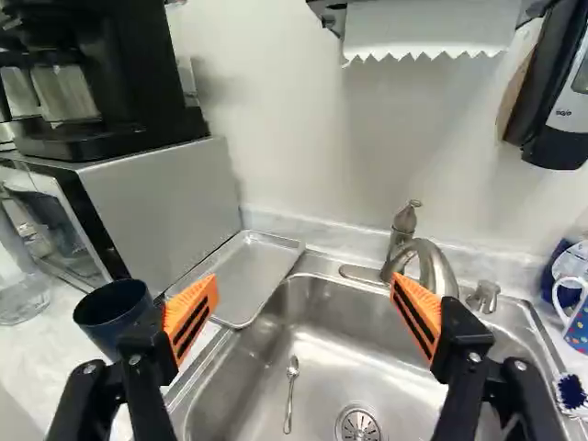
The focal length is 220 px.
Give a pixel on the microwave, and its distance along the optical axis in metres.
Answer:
(164, 202), 0.456 metres

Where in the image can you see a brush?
[571, 393]

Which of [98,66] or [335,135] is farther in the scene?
[335,135]

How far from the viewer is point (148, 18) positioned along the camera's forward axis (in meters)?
0.365

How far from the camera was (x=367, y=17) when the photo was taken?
269mm

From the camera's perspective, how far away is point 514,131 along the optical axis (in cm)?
38.2

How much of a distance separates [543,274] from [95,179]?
2.878 feet

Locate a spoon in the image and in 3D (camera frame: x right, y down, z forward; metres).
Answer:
(291, 395), at (-0.029, 0.394, 0.519)

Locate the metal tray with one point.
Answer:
(247, 276)

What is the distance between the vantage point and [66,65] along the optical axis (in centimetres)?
37.9

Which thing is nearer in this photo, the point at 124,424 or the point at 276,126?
the point at 124,424

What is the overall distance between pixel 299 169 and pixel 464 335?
0.559 meters

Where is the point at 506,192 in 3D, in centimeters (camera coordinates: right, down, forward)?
(43.1, -8.0, 45.9)

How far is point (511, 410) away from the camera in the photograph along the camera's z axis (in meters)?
0.096

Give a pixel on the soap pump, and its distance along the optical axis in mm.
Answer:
(403, 222), 450 mm

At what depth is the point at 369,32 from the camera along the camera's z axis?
0.905 ft

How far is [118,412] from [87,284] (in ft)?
1.074

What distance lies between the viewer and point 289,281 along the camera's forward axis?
0.573 m

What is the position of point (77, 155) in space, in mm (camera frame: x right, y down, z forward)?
(-360, -119, 339)

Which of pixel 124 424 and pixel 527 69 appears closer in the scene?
pixel 124 424

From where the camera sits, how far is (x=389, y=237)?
1.913ft

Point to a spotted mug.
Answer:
(577,322)

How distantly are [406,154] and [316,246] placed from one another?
0.344 m
